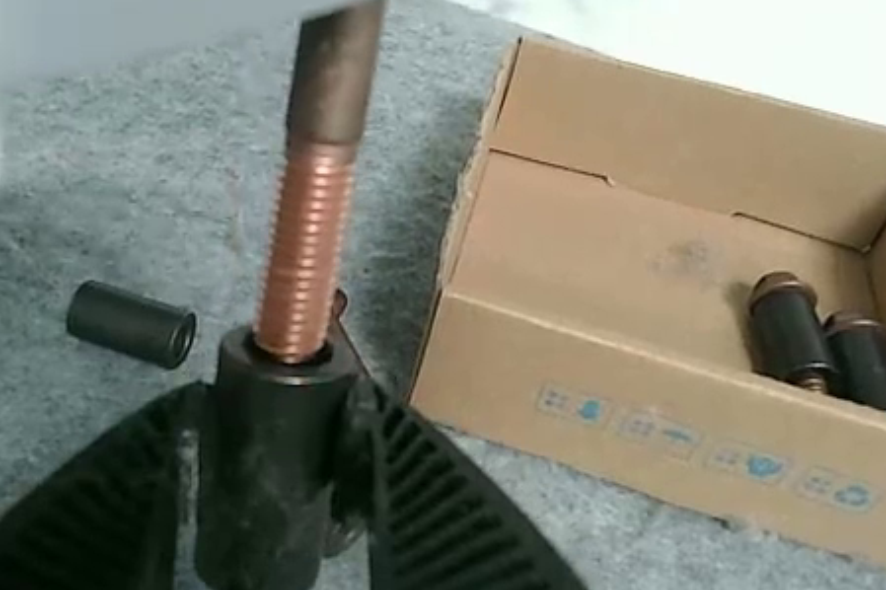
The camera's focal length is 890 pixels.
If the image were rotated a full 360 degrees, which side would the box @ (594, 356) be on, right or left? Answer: right
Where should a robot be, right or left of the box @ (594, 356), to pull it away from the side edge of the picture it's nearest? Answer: left
